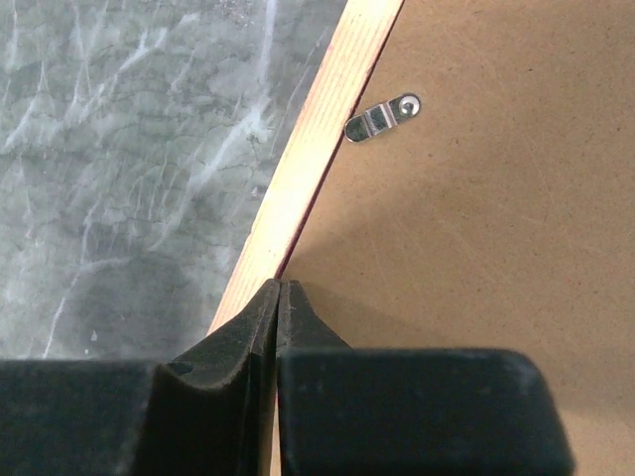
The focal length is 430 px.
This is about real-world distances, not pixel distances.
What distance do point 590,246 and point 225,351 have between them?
10.7 centimetres

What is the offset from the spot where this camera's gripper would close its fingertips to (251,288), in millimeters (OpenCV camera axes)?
(-13, 1, 11)

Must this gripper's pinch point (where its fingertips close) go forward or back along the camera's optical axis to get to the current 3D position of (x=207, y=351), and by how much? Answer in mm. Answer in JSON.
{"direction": "back", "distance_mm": 65}

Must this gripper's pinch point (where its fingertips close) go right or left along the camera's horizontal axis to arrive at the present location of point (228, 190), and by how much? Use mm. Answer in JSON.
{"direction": "left", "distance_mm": 24}

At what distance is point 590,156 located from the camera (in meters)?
0.122

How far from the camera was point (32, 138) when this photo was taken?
19.5 centimetres

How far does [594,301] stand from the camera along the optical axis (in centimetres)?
12.9

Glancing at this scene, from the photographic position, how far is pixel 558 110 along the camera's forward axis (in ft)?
0.401

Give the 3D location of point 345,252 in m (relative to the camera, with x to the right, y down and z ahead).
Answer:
(0.009, 0.005, 0.148)

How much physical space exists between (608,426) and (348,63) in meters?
0.138

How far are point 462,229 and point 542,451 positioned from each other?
111 millimetres

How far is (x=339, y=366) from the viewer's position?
0.109 feet

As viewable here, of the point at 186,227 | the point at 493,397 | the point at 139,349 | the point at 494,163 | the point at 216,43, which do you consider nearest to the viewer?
the point at 493,397

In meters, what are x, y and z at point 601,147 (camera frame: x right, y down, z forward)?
(0.078, -0.025, 0.121)

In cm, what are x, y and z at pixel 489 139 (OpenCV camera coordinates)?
(5.1, -2.9, 12.9)

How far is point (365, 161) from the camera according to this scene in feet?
0.461

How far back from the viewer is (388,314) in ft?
0.485

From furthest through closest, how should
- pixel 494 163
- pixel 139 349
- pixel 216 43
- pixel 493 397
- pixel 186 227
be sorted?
pixel 139 349, pixel 186 227, pixel 216 43, pixel 494 163, pixel 493 397

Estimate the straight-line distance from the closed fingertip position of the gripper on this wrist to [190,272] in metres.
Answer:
0.057

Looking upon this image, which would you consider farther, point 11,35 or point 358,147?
point 11,35

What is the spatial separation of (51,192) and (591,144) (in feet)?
0.710

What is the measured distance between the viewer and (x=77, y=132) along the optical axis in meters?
0.187

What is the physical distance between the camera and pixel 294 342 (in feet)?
0.292

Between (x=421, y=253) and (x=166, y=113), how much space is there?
0.378ft

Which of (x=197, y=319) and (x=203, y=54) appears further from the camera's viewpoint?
(x=197, y=319)

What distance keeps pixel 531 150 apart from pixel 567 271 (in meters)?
0.037

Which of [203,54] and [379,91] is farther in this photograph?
[203,54]
